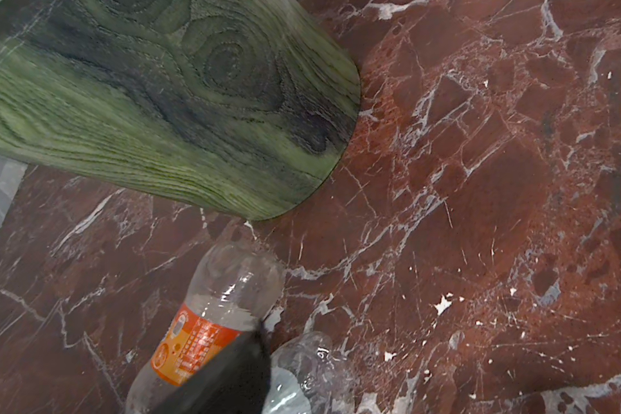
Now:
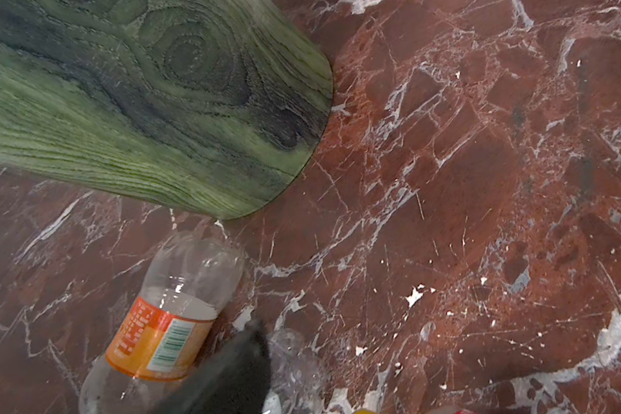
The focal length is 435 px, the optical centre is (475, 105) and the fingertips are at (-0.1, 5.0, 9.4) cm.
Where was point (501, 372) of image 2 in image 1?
[531, 384]
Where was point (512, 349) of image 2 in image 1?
[542, 362]
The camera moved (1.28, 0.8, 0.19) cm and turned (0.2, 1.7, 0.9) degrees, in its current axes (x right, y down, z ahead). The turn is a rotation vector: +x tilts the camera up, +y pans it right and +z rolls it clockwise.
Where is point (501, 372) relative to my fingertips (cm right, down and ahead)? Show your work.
In image 1: (531, 384)
Lens distortion: small
Without the rotation = (531, 384) rotated by (-0.2, -1.7, -0.9) degrees = (522, 384)
Parallax in x = 522 − 501 = 21 px
Pixels from centre = 522 − 475 = 47 px
Depth = (focal length × move right − pixels from centre × move ahead) / parallax = (435 × 1.28 − 47 × 0.19) / 21 = (556.8 − 8.93) / 21 = 547.87 / 21 = 26.1 cm
Right of the camera ≈ 1.5 cm
Down from the camera ≈ 15.0 cm
Offset = (right, down, depth) − fingertips = (1.5, 15.0, 26.1) − (-0.1, 5.0, 9.4) = (1.6, 10.0, 16.7) cm
Between the fingers? no
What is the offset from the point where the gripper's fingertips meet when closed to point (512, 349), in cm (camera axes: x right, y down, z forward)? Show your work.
In image 1: (542, 362)
Lens distortion: small
Without the rotation = (542, 362) rotated by (-0.2, -1.7, -0.9) degrees = (533, 362)
Parallax in x = 533 − 512 = 21 px
Pixels from centre = 533 − 475 = 58 px
Depth = (focal length × move right − pixels from centre × move ahead) / parallax = (435 × 1.28 − 58 × 0.19) / 21 = (556.8 − 11.02) / 21 = 545.78 / 21 = 26.0 cm
Right of the camera ≈ 2.2 cm
Down from the camera ≈ 13.7 cm
Offset = (right, down, depth) − fingertips = (2.2, 13.7, 26.0) − (-0.1, 5.0, 9.4) = (2.3, 8.7, 16.6) cm
Between the fingers? no
